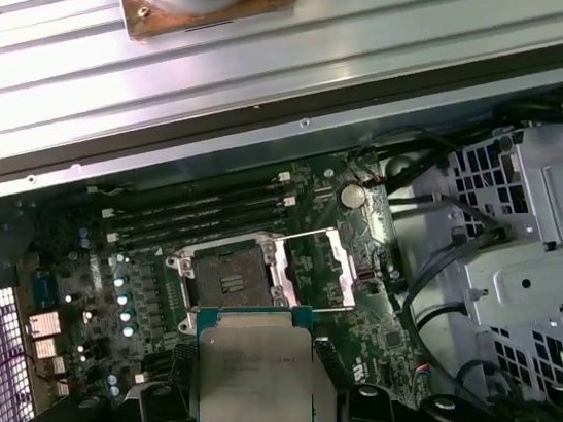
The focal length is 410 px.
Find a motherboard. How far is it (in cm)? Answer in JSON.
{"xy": [293, 233], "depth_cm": 34.4}
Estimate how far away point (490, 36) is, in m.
0.373
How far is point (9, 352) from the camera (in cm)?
28.8
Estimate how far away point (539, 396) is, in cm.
29.5
